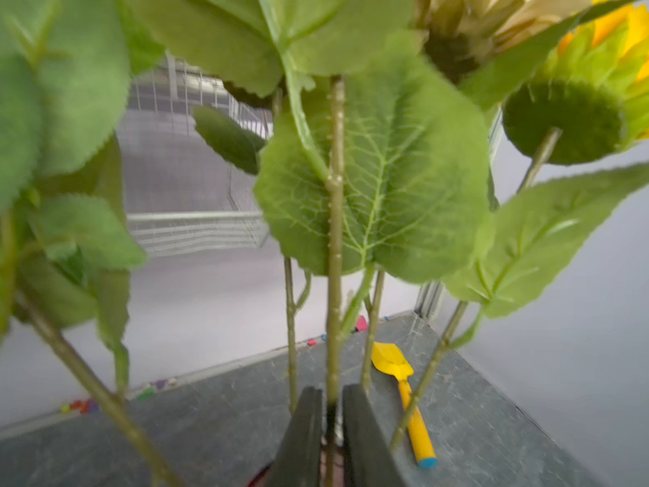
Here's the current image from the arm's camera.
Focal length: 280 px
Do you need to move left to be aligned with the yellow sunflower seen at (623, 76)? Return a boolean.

False

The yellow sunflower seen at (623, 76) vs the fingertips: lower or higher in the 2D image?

Higher.

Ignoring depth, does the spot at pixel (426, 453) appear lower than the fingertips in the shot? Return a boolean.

True.

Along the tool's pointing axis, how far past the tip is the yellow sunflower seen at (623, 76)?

About 70 mm.

